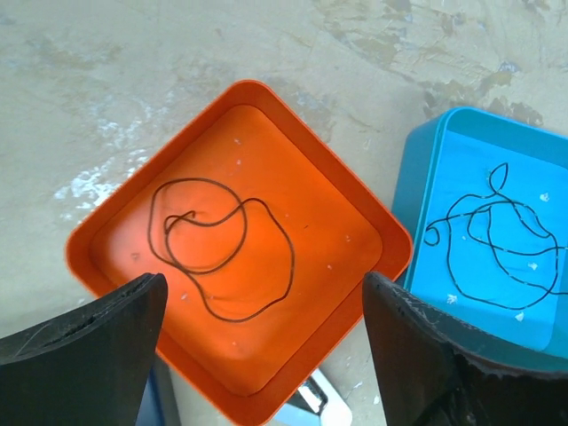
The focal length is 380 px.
Which side of the image is free of the blue bin at [471, 150], right or left? Return JSON.
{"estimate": "left"}
Would shoving the blue bin at [471, 150] rightward bring it closer to the middle of the picture? Return JSON.
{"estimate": "no"}
